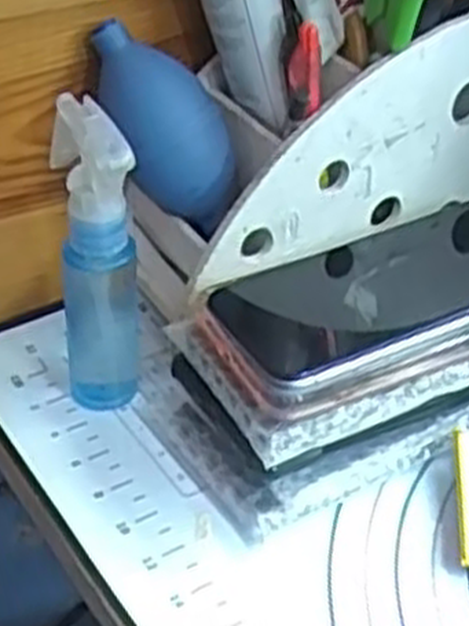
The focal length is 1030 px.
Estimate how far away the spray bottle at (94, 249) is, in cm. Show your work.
Endpoints: (92, 97), (100, 410)
True size ≈ 12.8 cm
Size in the image = √((100 - 92)² + (410 - 97)²) = 313 px
Depth = focal length × true size / size in the image = 1030 × 12.8 / 313 = 42.1 cm
